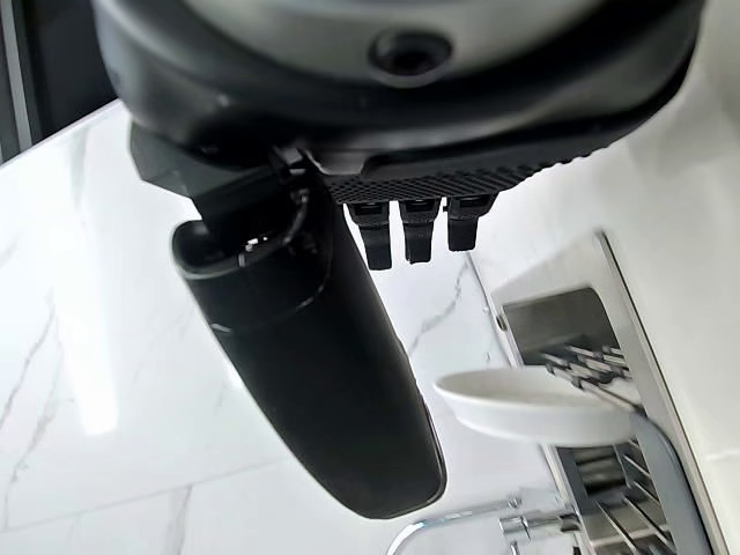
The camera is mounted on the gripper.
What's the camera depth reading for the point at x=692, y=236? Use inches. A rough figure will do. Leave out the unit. 4
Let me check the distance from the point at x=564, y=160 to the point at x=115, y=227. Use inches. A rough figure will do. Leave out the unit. 35
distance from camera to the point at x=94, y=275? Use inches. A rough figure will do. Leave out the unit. 29
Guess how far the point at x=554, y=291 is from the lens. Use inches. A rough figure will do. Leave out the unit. 8
